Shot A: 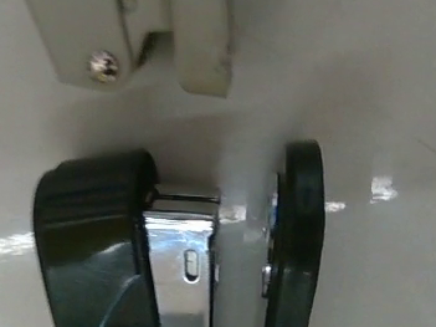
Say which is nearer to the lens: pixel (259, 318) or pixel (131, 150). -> pixel (131, 150)
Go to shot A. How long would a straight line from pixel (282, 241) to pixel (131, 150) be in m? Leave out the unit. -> 0.039
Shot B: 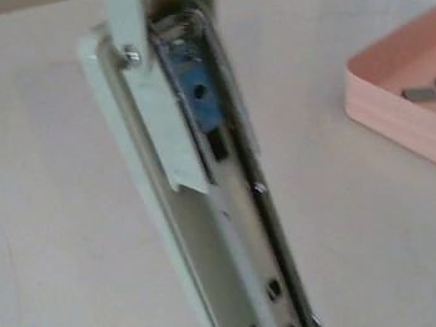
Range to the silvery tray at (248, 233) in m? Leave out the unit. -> 0.137
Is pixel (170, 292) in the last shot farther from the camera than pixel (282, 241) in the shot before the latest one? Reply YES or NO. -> YES
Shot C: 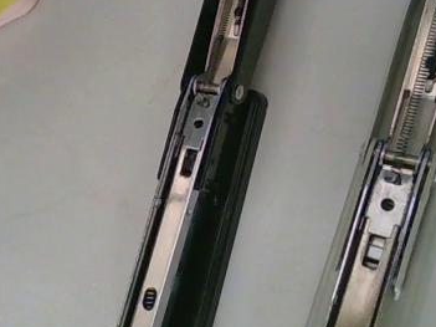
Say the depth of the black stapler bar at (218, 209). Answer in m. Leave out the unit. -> 0.202
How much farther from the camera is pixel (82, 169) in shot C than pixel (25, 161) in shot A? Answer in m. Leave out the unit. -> 0.124
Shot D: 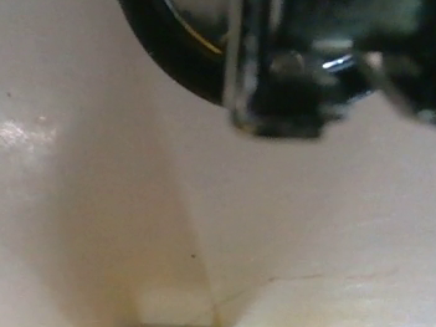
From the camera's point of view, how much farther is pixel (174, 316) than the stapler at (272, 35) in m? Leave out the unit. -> 0.031
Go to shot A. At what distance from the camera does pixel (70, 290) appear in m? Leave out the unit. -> 0.103
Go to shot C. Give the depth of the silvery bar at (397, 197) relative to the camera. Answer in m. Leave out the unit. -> 0.160
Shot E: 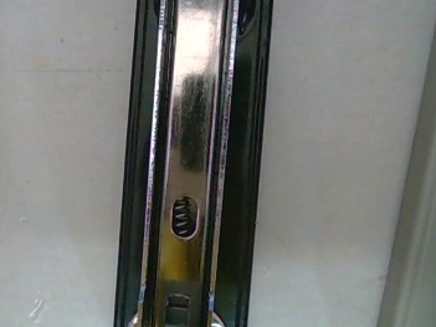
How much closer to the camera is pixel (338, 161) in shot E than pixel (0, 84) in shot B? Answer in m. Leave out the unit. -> 0.336
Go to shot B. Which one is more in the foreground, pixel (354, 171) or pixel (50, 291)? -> pixel (50, 291)
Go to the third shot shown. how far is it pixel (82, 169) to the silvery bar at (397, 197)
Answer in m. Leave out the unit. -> 0.154
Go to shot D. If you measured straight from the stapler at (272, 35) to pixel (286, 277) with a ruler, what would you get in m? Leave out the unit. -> 0.042
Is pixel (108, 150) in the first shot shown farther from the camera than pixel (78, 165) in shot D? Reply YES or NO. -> YES
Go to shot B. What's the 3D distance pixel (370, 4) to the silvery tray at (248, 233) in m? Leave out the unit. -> 0.501
